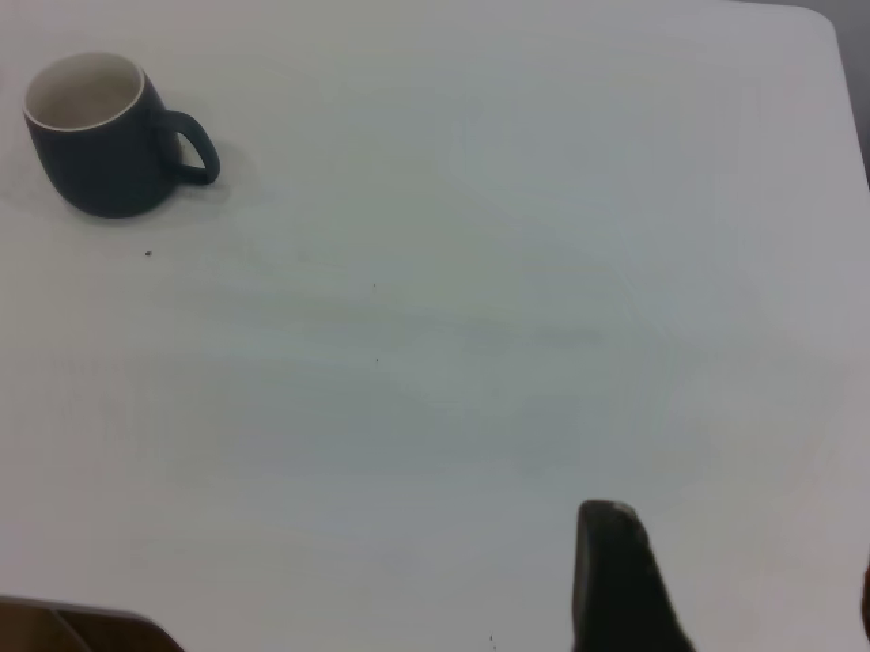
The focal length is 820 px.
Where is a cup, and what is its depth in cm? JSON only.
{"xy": [103, 135], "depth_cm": 54.0}
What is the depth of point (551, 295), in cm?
56.7
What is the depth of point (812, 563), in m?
0.465
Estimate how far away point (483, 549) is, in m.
0.471
